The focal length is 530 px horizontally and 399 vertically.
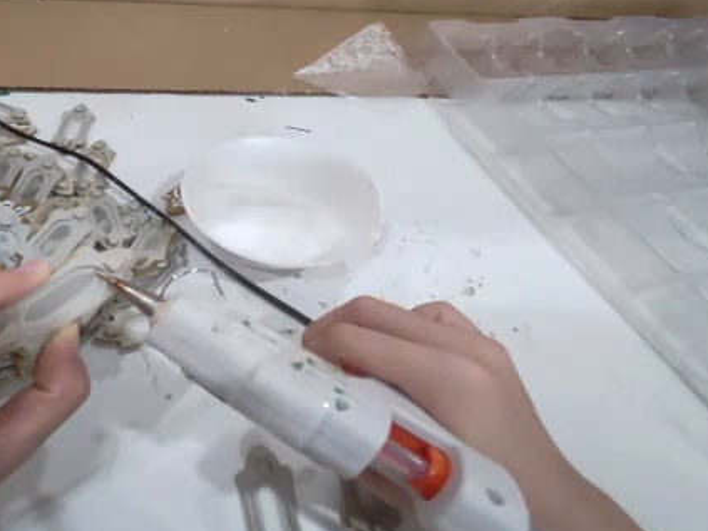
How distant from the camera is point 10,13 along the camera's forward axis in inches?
14.03

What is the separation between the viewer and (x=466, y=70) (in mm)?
432

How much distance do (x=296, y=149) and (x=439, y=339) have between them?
225mm

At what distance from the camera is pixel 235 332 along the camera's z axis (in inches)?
6.33

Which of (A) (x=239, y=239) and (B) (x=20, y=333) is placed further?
(A) (x=239, y=239)

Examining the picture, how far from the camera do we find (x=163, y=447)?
253 millimetres

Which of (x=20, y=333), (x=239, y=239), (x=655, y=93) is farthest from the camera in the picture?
(x=655, y=93)

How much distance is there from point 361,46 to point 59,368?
409 mm

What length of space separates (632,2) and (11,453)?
0.745 m

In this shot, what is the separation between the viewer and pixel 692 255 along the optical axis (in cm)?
42.2

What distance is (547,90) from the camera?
0.465m

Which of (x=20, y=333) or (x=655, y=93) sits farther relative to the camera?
(x=655, y=93)

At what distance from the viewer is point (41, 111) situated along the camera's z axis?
0.316m

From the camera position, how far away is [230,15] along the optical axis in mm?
435

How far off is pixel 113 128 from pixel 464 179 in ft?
0.865

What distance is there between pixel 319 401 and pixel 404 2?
553mm

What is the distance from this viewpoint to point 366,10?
1.664 ft

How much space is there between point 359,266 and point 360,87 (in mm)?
218

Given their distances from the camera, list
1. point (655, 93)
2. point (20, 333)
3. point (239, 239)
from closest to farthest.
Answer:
point (20, 333) → point (239, 239) → point (655, 93)

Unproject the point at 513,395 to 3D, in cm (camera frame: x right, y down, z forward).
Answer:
(4.9, 5.4, 21.4)

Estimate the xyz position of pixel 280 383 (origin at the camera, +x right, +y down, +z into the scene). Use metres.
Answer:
(-0.021, 0.041, 0.154)

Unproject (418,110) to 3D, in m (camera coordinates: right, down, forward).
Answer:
(0.055, -0.173, 0.448)
